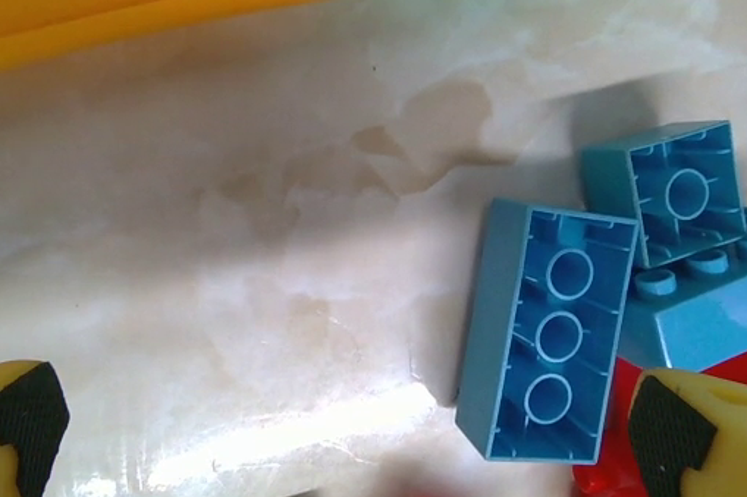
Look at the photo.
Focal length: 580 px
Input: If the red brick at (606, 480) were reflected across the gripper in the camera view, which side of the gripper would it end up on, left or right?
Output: left
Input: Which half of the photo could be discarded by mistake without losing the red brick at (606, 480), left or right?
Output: left
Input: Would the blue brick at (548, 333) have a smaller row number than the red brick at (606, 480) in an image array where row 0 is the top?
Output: yes
